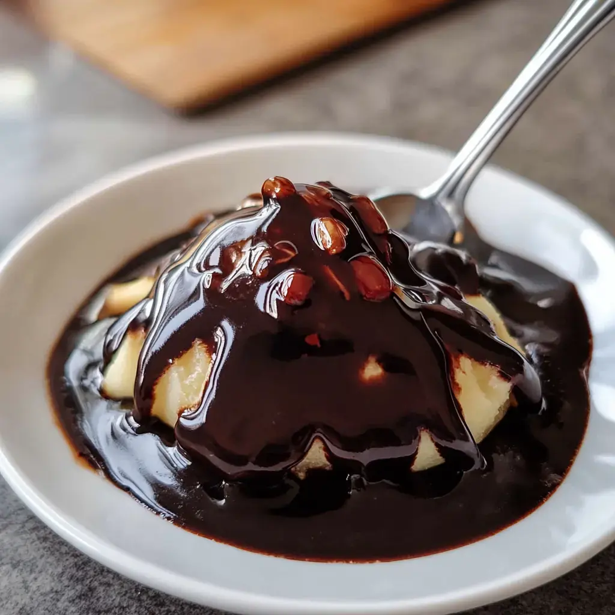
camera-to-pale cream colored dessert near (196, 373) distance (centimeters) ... 27.7
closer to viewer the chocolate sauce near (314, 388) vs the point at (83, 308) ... chocolate sauce near (314, 388)
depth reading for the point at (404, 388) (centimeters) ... 27.0
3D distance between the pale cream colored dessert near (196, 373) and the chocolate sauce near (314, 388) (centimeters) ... 3.3
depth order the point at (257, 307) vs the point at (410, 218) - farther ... point at (410, 218)
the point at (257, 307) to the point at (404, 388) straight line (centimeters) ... 4.3
